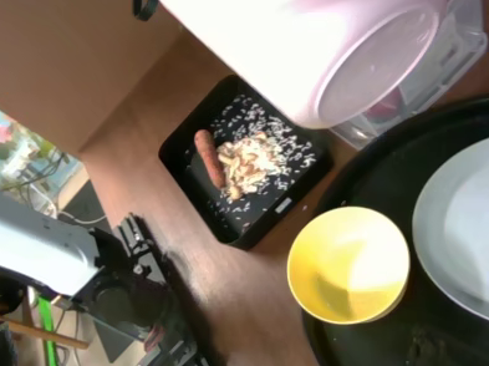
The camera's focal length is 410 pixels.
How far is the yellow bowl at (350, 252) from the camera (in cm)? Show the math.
True size ≈ 11.8 cm
Opposite edges: (348, 207), (348, 324)
Size in the image = 324 - 207 = 117 px
Depth = focal length · true size / size in the image = 410 · 11.8 / 117 = 41.4 cm
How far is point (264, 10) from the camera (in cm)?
18.7
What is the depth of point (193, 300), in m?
0.56
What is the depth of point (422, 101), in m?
0.46
